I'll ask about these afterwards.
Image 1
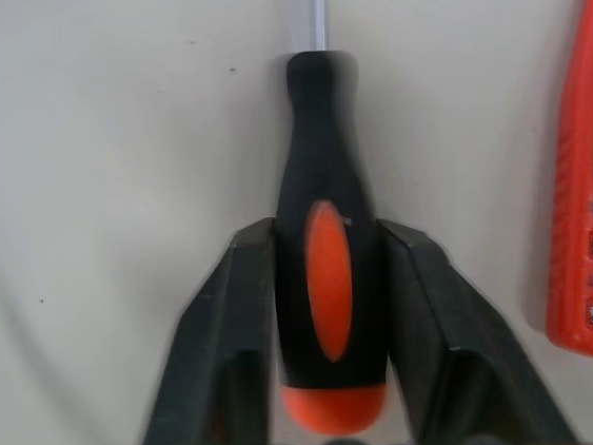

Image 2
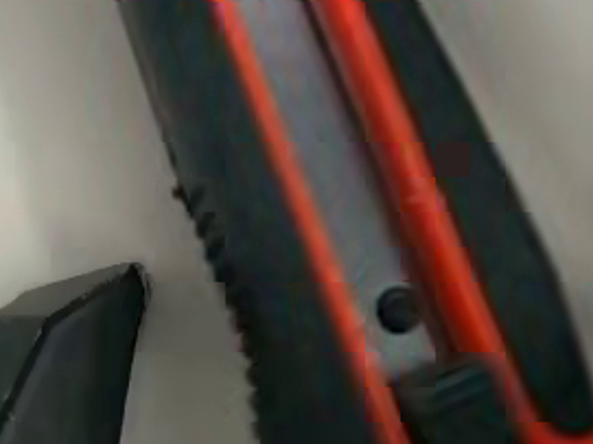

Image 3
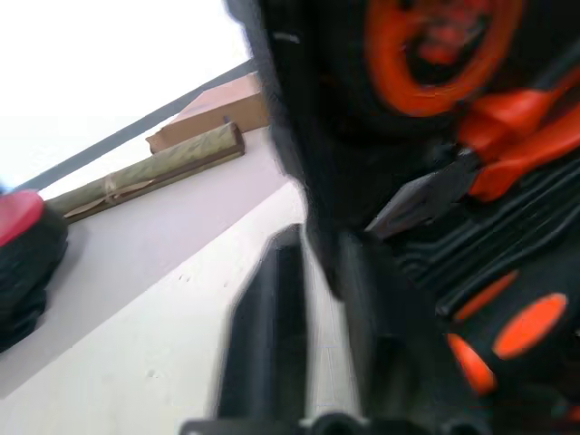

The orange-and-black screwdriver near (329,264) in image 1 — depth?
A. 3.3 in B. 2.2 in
A. 3.3 in
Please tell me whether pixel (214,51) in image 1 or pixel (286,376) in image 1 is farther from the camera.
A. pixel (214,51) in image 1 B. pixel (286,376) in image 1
A. pixel (214,51) in image 1
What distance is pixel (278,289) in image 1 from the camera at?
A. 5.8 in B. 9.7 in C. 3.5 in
C. 3.5 in
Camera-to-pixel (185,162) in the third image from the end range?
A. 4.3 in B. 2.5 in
A. 4.3 in
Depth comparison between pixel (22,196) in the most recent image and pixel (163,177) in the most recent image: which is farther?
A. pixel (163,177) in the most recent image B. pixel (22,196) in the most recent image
A. pixel (163,177) in the most recent image
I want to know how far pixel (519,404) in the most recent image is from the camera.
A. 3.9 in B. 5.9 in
A. 3.9 in
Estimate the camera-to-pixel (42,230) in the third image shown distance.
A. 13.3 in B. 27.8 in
A. 13.3 in
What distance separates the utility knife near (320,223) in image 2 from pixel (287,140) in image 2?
0.4 in
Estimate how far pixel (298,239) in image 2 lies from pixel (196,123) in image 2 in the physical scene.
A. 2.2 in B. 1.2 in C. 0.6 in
C. 0.6 in
